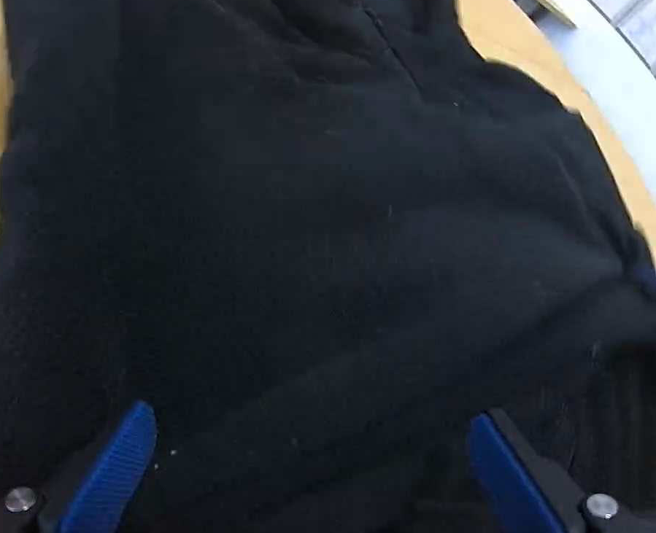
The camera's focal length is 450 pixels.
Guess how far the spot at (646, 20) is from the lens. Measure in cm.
It's 119.5 cm away.
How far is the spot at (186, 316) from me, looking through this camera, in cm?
Estimated at 14.4 cm.
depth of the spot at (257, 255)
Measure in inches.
Around 6.3 in.
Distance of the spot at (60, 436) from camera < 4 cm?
No
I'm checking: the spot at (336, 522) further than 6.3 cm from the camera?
Yes
